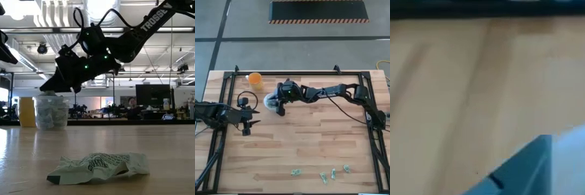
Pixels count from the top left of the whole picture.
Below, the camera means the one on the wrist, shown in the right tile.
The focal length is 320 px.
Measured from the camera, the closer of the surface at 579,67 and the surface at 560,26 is the surface at 579,67.
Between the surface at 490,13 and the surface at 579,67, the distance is 13.4 centimetres.
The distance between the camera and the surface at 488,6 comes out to 36.8 centimetres.
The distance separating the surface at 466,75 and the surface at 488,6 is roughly 9.9 centimetres.
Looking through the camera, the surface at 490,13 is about 37.4 centimetres away.
